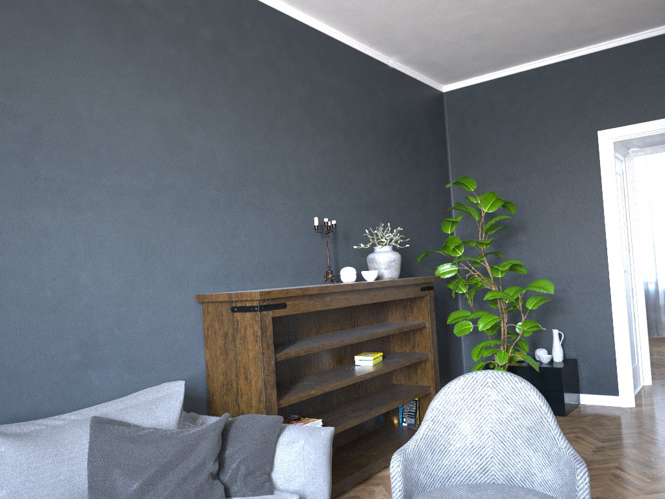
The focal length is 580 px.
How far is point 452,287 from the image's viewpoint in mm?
4670

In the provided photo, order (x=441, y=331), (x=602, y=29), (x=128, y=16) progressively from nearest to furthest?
(x=128, y=16), (x=602, y=29), (x=441, y=331)

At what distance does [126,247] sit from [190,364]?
0.68 m

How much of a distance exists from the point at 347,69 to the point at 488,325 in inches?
84.1

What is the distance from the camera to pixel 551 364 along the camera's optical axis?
4.66m

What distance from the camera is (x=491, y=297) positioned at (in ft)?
13.3

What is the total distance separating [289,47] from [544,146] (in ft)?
8.35

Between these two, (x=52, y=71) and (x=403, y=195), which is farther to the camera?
(x=403, y=195)

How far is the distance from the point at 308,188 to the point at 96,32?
63.0 inches

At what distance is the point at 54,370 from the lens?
2.37 metres

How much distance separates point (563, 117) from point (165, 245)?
3.72 metres

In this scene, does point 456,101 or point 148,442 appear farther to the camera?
point 456,101

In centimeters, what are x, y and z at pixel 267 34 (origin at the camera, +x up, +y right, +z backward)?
(140, -41, -360)

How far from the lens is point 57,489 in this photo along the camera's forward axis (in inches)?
76.3

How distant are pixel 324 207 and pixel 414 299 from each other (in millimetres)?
997

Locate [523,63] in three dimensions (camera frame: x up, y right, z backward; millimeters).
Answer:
(1739, 1698, -5129)

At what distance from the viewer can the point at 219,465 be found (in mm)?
2185

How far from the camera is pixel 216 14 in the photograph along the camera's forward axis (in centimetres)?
326

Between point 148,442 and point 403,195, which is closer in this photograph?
point 148,442

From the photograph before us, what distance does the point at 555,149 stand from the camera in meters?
5.02

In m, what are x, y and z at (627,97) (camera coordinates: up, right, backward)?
(1.31, 2.40, -4.69)

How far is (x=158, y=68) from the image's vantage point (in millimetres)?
2904

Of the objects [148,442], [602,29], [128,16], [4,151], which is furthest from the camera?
[602,29]
